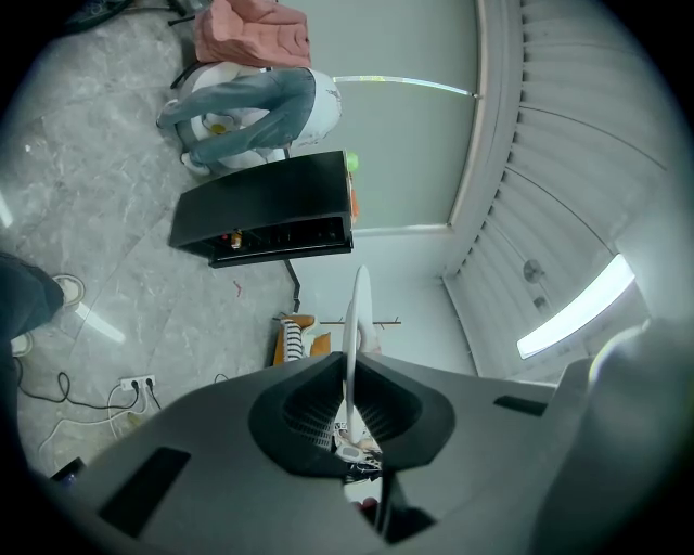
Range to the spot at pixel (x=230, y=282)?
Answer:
48.6 in.
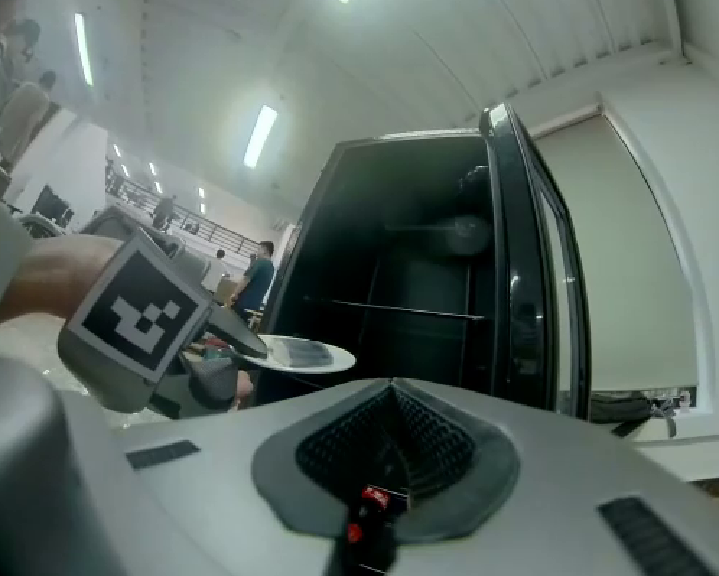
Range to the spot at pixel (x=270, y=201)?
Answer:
148.2 in.
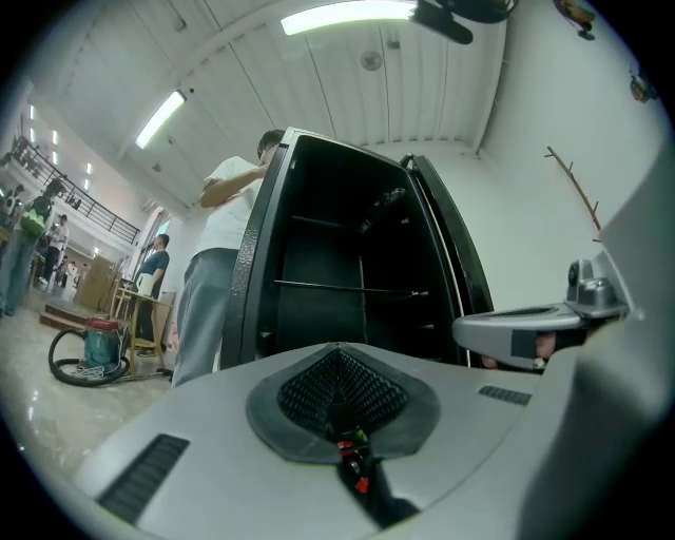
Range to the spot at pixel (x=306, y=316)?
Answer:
17.9 in.
